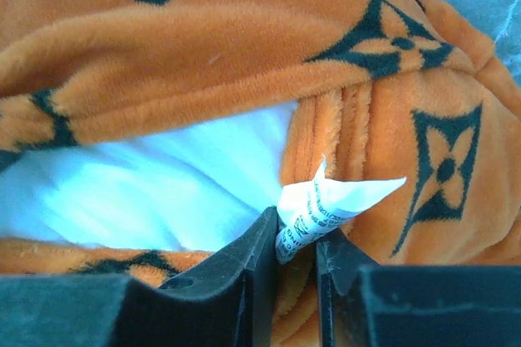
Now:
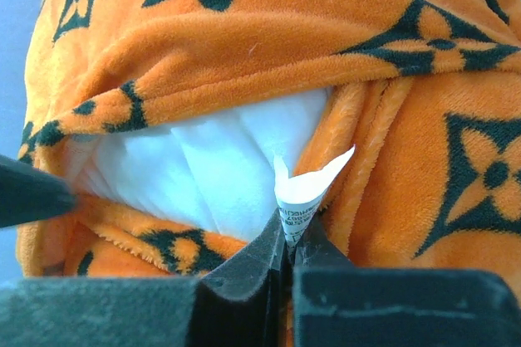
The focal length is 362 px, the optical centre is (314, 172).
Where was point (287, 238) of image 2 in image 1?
on the gripper
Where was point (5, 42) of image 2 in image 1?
out of view
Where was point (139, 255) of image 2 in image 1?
out of view
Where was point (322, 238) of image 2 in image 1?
on the gripper
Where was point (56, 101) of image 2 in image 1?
out of view
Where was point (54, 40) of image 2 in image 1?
out of view
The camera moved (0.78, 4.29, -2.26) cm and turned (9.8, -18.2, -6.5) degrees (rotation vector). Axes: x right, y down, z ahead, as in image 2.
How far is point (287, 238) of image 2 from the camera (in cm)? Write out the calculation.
Match in image 1: it moves with the camera, so can't triangulate
Estimated depth ≈ 10.9 cm
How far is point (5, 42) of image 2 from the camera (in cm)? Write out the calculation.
Match in image 1: out of view, so can't triangulate
Estimated depth ≈ 55.3 cm
